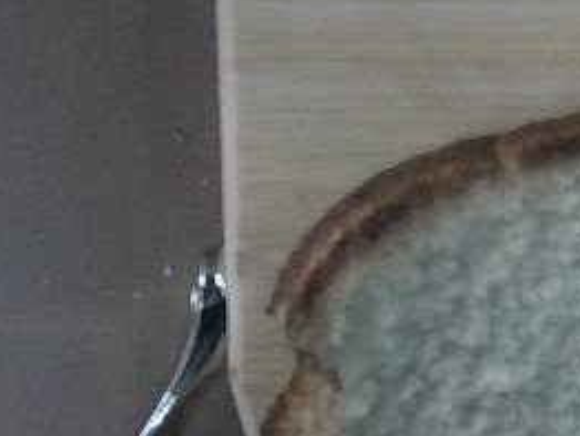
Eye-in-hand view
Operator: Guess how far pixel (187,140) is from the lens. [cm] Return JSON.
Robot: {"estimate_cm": 15.4}
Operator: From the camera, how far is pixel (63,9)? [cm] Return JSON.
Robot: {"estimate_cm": 15.0}
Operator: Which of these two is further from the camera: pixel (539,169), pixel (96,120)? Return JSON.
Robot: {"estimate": "pixel (96,120)"}
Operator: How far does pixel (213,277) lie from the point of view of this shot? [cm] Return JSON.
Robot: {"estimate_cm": 15.9}
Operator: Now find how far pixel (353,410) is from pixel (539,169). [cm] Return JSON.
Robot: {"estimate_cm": 4.0}
